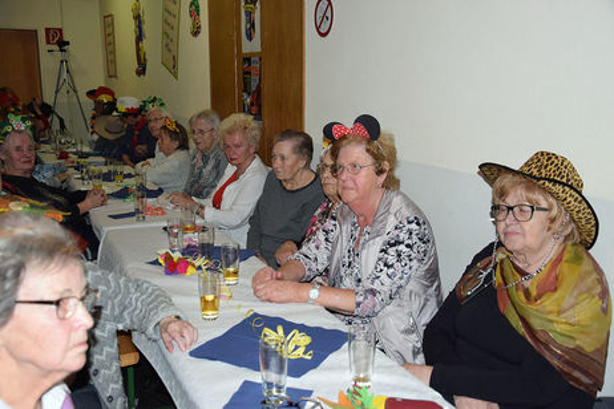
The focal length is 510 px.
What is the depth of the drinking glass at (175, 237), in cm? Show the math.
Edges: (172, 218), (177, 252)
Real size ≈ 18.0 cm
Size in pixels = √((177 − 172)² + (252 − 218)²) = 34 px
Depth = focal length × real size / size in pixels = 510 × 18.0 / 34 = 270.0 cm
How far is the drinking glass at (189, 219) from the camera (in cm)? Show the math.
Edges: (187, 208), (190, 233)
Real size ≈ 14.5 cm
Size in pixels = √((190 − 187)² + (233 − 208)²) = 25 px
Depth = focal length × real size / size in pixels = 510 × 14.5 / 25 = 295.8 cm
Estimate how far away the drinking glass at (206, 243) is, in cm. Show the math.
Edges: (206, 224), (206, 258)
Real size ≈ 16.5 cm
Size in pixels = 258 − 224 = 34 px
Depth = focal length × real size / size in pixels = 510 × 16.5 / 34 = 247.5 cm
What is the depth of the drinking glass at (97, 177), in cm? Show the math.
Edges: (97, 168), (97, 189)
Real size ≈ 18.3 cm
Size in pixels = 189 − 168 = 21 px
Depth = focal length × real size / size in pixels = 510 × 18.3 / 21 = 444.4 cm
